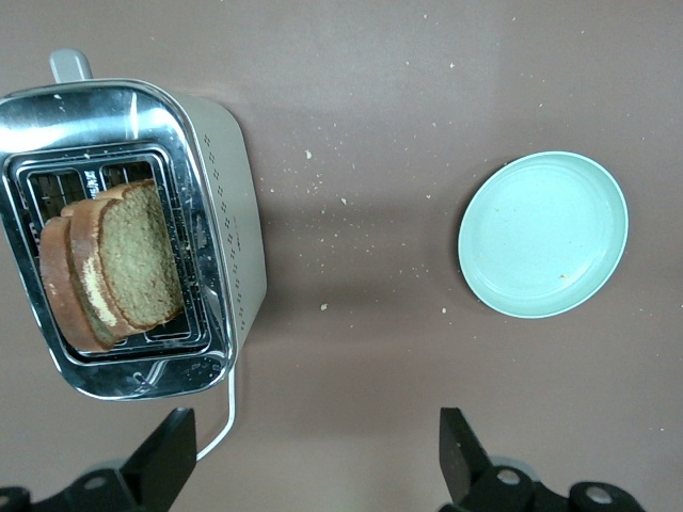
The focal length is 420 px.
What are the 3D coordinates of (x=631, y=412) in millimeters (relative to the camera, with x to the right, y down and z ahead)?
(404, 214, 579)

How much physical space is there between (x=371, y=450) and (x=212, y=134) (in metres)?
0.47

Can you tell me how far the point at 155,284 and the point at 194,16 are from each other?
29.1cm

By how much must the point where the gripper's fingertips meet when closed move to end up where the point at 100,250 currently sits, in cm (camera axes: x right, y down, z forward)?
(-14.4, -6.9, 9.5)

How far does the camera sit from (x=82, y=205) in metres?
0.26

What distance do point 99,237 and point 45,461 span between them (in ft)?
1.67

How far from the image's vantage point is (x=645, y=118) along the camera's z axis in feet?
1.52

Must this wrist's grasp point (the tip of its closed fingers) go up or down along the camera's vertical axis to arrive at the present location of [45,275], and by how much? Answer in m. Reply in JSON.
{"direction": "up", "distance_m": 0.052}

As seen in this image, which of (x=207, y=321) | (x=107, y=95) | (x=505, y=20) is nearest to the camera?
(x=107, y=95)

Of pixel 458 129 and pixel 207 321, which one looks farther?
pixel 458 129

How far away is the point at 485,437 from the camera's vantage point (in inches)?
23.03

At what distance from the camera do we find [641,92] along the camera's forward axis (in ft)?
1.49

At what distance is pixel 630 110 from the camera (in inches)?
18.12

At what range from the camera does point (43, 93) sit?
272 mm

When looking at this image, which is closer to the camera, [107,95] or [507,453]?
[107,95]

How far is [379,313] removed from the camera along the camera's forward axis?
52.4 cm

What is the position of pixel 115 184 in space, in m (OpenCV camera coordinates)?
(-0.169, -0.056, 0.302)

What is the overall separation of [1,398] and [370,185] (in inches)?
21.99

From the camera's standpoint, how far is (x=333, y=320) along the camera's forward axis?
0.53 m

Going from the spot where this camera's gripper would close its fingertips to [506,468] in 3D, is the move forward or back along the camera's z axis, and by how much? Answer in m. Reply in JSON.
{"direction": "back", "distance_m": 0.056}

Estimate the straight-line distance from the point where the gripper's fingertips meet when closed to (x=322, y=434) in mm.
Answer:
449

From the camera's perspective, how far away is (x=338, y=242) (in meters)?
0.49

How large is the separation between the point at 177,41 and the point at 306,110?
5.90 inches

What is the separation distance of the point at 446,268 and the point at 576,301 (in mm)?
168

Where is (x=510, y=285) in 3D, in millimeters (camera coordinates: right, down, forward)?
(205, 31, 511)

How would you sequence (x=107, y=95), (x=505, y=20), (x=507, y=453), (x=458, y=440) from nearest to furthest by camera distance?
1. (x=458, y=440)
2. (x=107, y=95)
3. (x=505, y=20)
4. (x=507, y=453)

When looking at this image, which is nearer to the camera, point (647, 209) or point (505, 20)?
point (505, 20)
